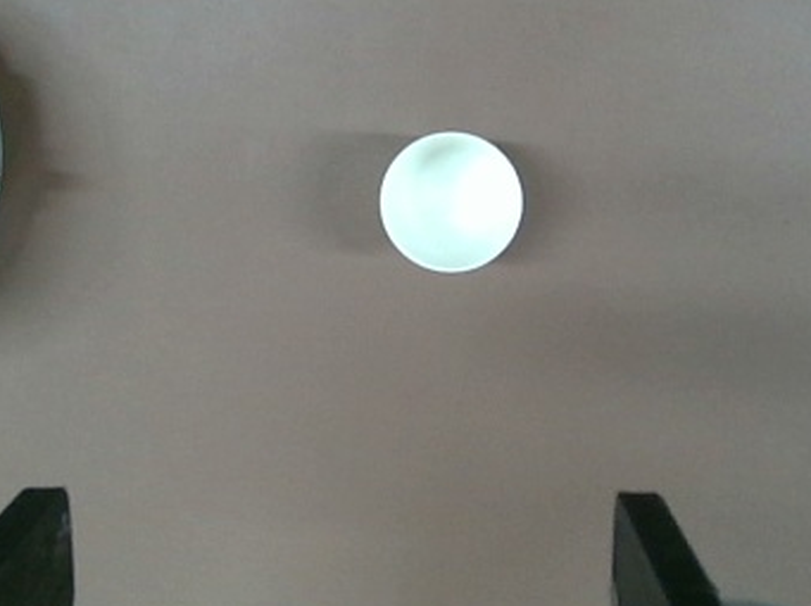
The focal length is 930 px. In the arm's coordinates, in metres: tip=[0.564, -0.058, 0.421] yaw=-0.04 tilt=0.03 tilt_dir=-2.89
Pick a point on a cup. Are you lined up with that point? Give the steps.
Cup: at (453, 196)
Spot straight below the gripper: (403, 245)
Error right in the image ≈ 0.028 m
Error up in the image ≈ 0.024 m
Image right, in the arm's axes = (cos(yaw), sin(yaw)) = (cos(-0.04), sin(-0.04)) = (0.999, -0.040)
Image up, in the arm's axes = (-sin(yaw), cos(yaw)) = (0.040, 0.999)
Move = error right × image right + error up × image up = 0.028 × (0.999, -0.040) + 0.024 × (0.040, 0.999) = (0.029, 0.023) m
New position = tip + move = (0.564, -0.058) + (0.029, 0.023) = (0.593, -0.035) m
Distance to move = √(0.029² + 0.023²) = 0.037 m
Lined up (within 0.02 m)? 0.037 ≥ 0.02, so no
